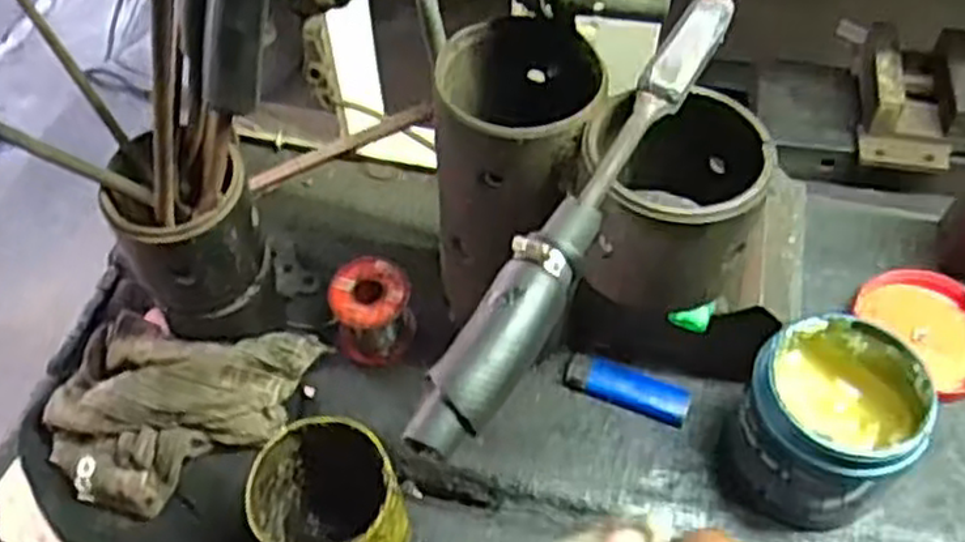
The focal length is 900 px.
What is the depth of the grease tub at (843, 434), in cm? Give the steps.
Endpoints: (879, 327), (781, 522)
Actual size ≈ 12.4 cm
Size in the image = √((879 - 781)² + (522 - 327)²) = 218 px
Distance = focal length × actual size / size in the image = 900 × 12.4 / 218 = 51.2 cm
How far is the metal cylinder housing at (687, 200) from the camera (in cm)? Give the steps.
Endpoints: (693, 88), (692, 309)
Actual size ≈ 11.0 cm
Size in the image = √((693 - 692)² + (309 - 88)²) = 221 px
Distance = focal length × actual size / size in the image = 900 × 11.0 / 221 = 44.8 cm
